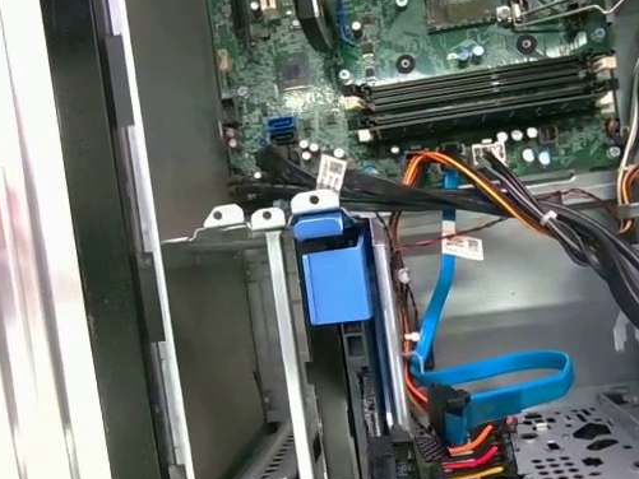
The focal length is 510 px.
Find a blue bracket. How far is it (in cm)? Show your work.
Pixel: (337, 273)
Opposite edges: (326, 212), (347, 321)
Size in pixels = √((347 - 326)² + (321 - 212)²) = 111 px
Real size ≈ 4.0 cm
Distance from the camera = focal length × real size / size in pixels = 510 × 4.0 / 111 = 18.4 cm
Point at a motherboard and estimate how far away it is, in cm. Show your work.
Pixel: (365, 59)
Opposite edges: (217, 67), (613, 63)
Size in pixels = √((613 - 217)² + (67 - 63)²) = 396 px
Real size ≈ 24.2 cm
Distance from the camera = focal length × real size / size in pixels = 510 × 24.2 / 396 = 31.2 cm
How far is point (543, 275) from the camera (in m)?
0.332
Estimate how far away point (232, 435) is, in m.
0.266
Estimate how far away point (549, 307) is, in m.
0.333
